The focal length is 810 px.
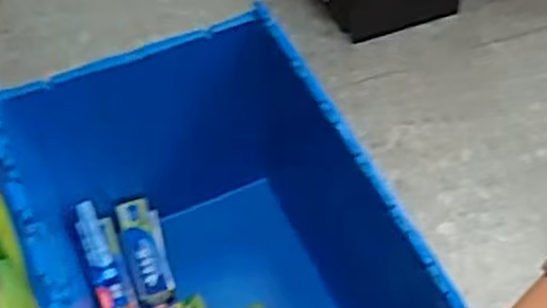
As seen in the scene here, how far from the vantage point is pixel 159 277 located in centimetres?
130.5

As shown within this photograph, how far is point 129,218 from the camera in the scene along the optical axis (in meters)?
1.407

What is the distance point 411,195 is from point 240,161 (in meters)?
0.881

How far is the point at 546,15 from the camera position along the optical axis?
265.4cm

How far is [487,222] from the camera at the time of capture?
2.095 meters

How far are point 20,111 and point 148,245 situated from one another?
0.301m

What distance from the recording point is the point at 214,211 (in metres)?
1.441

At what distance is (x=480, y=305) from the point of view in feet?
6.371

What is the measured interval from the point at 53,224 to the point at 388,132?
48.14 inches

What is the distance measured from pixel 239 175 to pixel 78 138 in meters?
0.284

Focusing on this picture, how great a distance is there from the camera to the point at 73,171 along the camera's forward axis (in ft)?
4.305

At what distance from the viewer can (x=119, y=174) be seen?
134.8 cm

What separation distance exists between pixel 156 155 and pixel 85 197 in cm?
13.6

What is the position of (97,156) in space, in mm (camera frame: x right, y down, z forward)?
(-274, 6, 1306)

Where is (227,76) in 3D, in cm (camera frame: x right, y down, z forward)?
(-6.9, -11.7, 126.8)

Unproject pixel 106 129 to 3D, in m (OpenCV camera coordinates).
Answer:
(-0.252, -0.036, 1.274)

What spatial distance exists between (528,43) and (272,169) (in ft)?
4.920

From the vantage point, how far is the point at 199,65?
1249 mm
